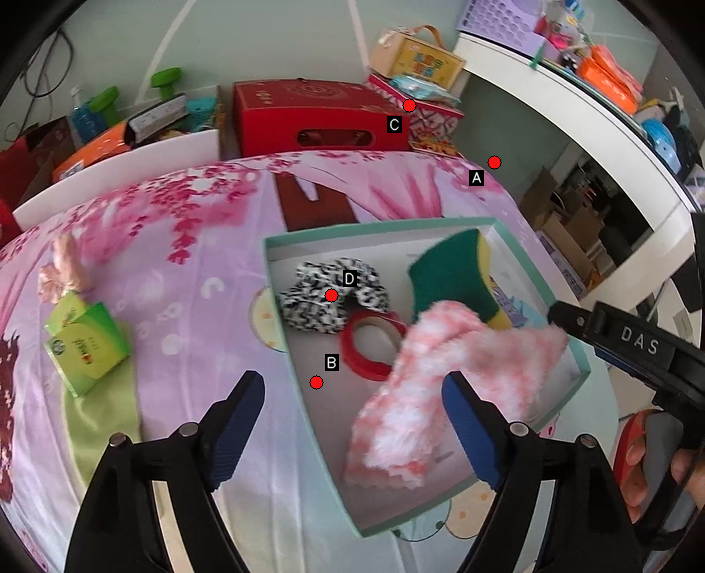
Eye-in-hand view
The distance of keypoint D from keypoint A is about 127.9cm.
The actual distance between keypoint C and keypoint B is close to 58.7cm.
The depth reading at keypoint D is 18.2cm.
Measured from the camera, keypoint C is 46.9cm away.
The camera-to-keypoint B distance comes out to 19.0cm.
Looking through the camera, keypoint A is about 102.9cm away.
